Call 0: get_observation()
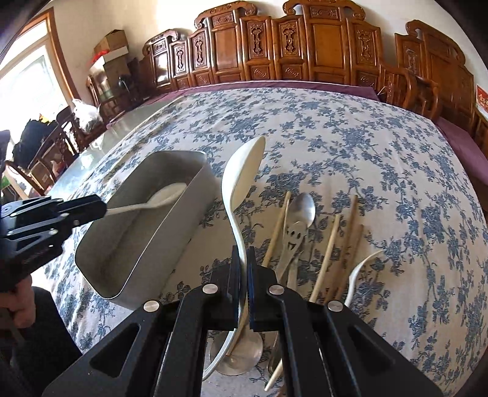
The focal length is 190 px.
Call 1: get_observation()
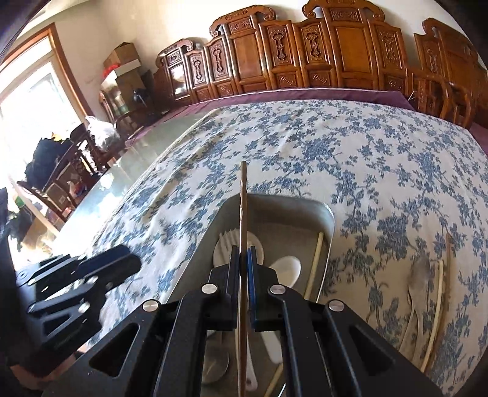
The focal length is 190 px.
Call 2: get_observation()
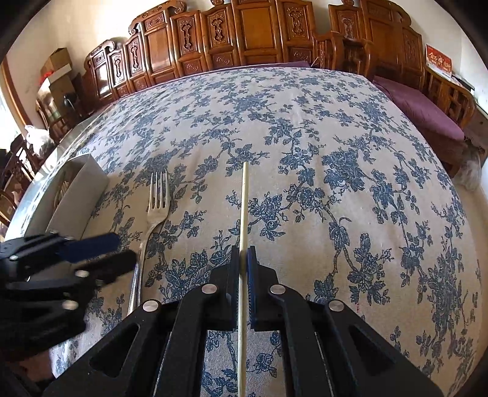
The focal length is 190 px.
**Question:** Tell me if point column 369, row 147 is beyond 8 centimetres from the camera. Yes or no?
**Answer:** yes

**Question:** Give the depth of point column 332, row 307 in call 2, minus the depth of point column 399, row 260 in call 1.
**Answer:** -8.5 centimetres

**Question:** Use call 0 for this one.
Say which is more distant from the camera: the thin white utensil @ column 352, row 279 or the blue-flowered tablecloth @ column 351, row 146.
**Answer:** the blue-flowered tablecloth

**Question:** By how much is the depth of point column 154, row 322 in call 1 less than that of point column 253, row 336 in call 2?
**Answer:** 4.7 centimetres

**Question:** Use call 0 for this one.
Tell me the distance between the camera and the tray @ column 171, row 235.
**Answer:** 18.0 centimetres

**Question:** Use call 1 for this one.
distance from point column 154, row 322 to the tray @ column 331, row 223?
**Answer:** 16.2 centimetres

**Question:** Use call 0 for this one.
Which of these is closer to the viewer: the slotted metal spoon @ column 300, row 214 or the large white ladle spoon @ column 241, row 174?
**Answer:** the large white ladle spoon

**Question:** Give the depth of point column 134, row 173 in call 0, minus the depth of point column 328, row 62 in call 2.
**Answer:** -29.3 centimetres

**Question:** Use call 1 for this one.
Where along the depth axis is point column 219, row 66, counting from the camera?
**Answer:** 113.3 centimetres

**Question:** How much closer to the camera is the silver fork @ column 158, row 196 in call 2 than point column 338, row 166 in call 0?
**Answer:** 5.6 centimetres

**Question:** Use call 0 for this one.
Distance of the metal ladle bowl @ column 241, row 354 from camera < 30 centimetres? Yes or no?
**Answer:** yes

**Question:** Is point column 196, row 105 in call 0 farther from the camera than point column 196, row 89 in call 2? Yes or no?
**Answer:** yes

